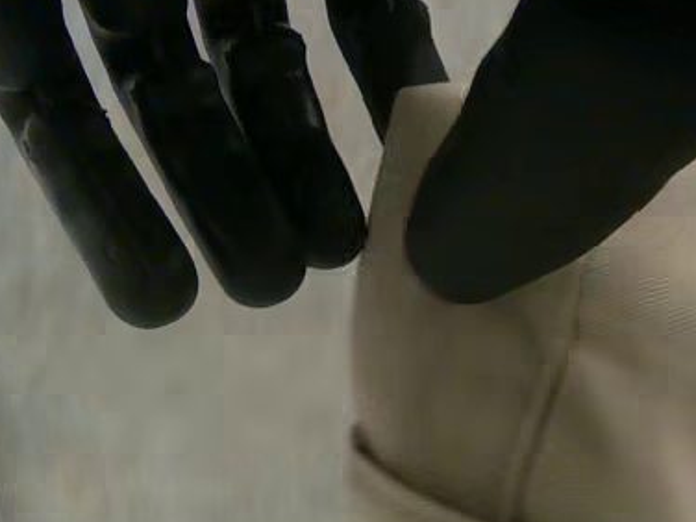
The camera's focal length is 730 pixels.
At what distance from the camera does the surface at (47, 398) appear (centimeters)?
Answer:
Close to 59.2 cm.
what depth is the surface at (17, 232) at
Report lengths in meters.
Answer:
0.589 m from the camera.
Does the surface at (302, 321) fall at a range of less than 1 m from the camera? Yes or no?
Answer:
yes
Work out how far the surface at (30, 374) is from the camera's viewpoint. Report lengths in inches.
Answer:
The depth is 23.3 in.
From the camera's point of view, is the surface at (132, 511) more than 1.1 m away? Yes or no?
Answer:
no
